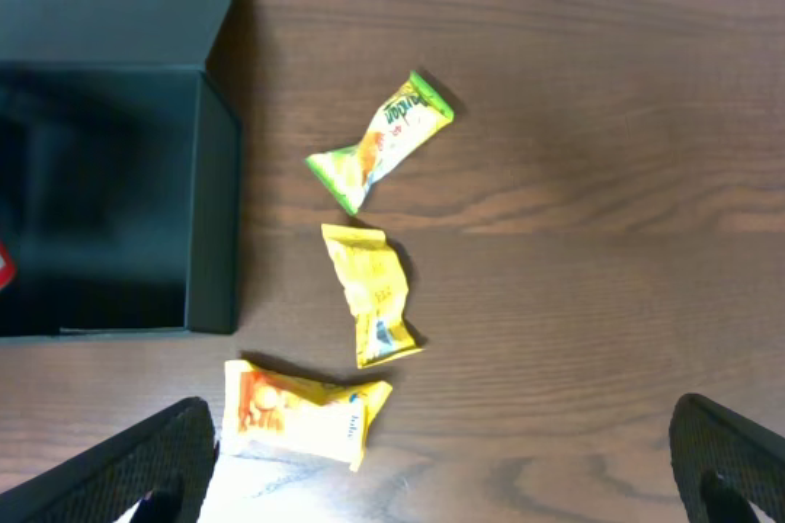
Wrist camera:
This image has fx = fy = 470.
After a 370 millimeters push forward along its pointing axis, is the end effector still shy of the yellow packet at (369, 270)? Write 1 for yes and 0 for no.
0

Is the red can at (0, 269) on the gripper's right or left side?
I'm going with left.

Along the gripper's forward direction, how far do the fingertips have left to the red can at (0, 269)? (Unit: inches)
7.4 inches from the fingertips.

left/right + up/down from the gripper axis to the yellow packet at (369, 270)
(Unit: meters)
Move 0.050 meters left and 0.084 meters down.

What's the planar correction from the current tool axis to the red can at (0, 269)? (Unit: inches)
Go 10.6 inches left and 2.2 inches down.

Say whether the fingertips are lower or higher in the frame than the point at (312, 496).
The fingertips are higher in the frame.

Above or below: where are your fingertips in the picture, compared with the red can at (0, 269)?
The fingertips appear below the red can at (0, 269) in the picture.

